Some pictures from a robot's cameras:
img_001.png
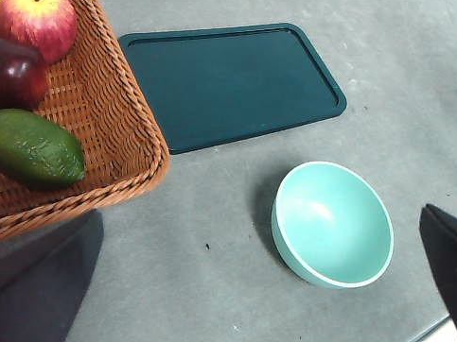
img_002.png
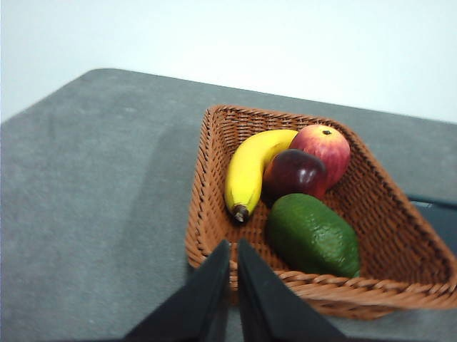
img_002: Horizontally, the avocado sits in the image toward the right.
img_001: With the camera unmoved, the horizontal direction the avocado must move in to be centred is right.
